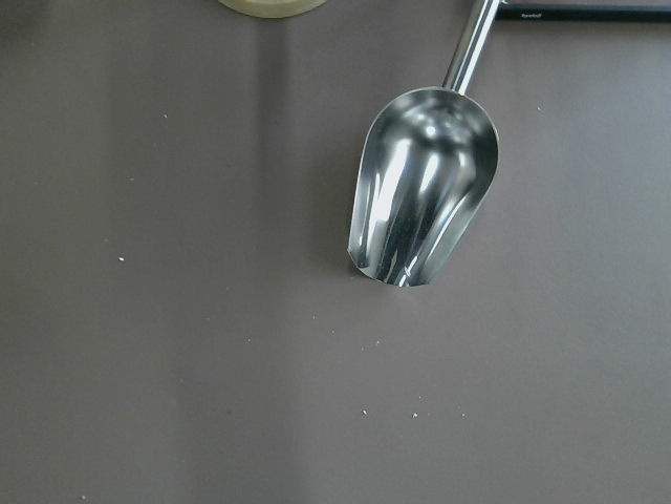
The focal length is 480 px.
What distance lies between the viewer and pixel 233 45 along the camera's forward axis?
390mm

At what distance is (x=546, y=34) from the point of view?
0.39 metres

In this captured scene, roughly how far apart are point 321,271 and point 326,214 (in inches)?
1.78

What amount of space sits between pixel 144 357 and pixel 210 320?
5.9 cm

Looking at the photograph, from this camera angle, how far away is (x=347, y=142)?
1.270 feet

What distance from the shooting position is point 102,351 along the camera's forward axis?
0.38 meters

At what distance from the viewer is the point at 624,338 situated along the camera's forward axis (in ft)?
1.25

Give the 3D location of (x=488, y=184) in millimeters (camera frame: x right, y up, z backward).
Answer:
(110, 48, -351)

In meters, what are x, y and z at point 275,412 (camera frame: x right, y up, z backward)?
(-0.048, -0.126, -0.378)

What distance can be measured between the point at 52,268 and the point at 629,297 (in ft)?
1.50

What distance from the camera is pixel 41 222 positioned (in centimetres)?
38.4

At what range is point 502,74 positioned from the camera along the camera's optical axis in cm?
39.0

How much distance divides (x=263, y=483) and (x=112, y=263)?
20.9 centimetres

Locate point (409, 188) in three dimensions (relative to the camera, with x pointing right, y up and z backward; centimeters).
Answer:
(5.4, 4.6, -36.4)

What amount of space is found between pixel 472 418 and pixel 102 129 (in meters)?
0.37

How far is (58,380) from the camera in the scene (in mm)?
379

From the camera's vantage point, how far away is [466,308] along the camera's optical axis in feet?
1.25

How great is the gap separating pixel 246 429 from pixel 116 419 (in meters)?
0.10
